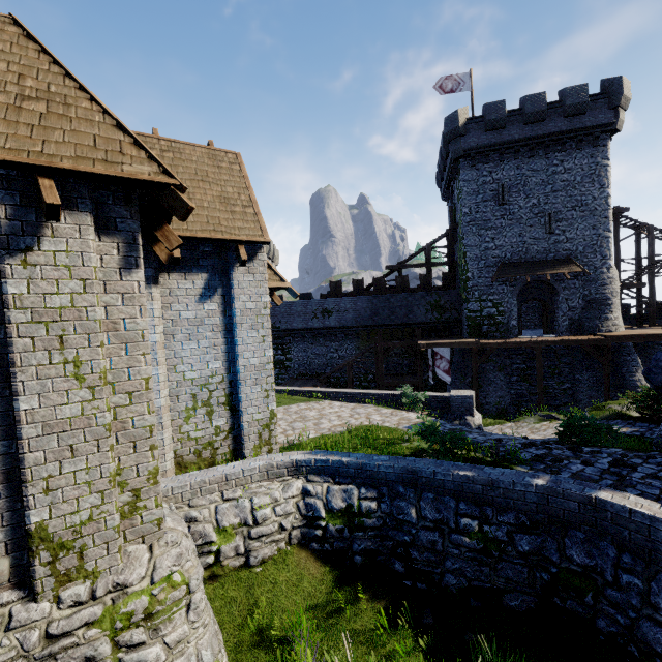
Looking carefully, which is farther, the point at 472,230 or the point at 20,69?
the point at 472,230

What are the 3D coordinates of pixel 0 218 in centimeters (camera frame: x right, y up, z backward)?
(-412, 140, -413)

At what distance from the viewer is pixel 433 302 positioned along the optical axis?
28.2m

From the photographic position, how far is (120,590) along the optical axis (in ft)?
15.5

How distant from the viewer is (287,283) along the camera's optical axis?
9.59 metres

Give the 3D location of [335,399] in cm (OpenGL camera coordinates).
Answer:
(25, -364, -1750)

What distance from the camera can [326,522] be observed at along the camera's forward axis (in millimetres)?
6953

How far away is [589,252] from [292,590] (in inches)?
1097

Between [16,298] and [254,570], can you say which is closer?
[16,298]

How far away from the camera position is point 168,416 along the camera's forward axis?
7.84 meters

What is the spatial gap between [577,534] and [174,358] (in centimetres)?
881

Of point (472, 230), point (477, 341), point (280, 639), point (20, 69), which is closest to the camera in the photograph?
point (20, 69)

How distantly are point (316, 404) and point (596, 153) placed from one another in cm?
2630

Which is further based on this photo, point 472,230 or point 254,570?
point 472,230

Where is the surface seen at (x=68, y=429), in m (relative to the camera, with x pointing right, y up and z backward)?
(-3.55, -1.34, -4.48)

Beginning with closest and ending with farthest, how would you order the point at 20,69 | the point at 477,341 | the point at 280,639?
the point at 20,69
the point at 280,639
the point at 477,341

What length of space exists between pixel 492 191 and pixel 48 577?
29.4 metres

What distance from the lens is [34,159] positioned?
13.3 ft

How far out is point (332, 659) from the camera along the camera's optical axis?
5621 millimetres

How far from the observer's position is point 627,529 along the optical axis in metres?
5.16

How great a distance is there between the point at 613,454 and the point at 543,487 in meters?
4.18

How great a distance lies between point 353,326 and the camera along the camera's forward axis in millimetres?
29438

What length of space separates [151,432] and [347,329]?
24.9 metres
